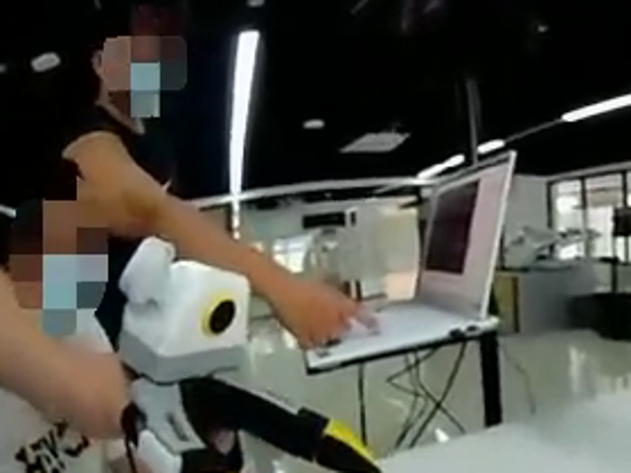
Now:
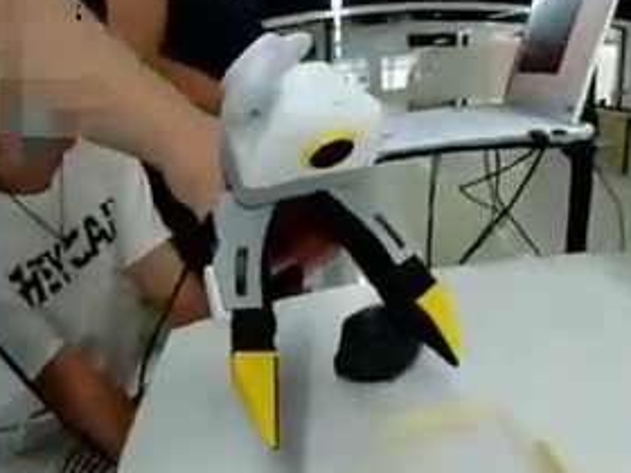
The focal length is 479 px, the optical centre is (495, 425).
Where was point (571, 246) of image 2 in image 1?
[490, 420]
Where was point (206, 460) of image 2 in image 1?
out of view
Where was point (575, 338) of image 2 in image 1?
out of view
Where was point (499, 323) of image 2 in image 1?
out of view
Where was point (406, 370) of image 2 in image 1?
out of view
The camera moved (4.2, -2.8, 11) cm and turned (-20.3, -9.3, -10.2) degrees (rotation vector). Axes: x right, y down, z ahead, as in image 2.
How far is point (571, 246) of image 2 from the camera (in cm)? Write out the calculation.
In image 1: (490, 420)
Lens distortion: too large to triangulate
Depth ~ 71.6 cm
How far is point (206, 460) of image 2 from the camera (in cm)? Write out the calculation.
In image 1: out of view, so can't triangulate
Depth ~ 26.9 cm
